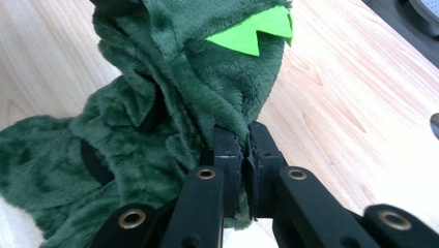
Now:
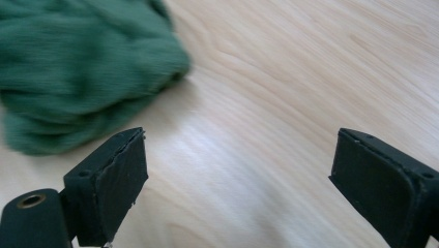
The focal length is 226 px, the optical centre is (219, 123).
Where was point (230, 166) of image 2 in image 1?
out of view
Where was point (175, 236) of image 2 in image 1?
out of view
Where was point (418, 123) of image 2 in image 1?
out of view
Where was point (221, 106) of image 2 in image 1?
out of view
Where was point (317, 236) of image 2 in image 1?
out of view
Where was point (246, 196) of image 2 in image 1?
out of view
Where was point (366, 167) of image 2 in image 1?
on the gripper
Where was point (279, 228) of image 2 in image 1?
out of view
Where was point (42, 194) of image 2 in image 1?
on the gripper
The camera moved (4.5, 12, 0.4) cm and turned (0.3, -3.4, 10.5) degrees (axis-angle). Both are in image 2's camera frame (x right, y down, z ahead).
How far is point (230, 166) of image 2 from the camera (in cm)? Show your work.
Same point in image 1: out of view, so can't triangulate
Depth by eye: about 14.9 cm
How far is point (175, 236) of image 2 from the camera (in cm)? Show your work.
Same point in image 1: out of view, so can't triangulate
Depth by eye: about 12.9 cm
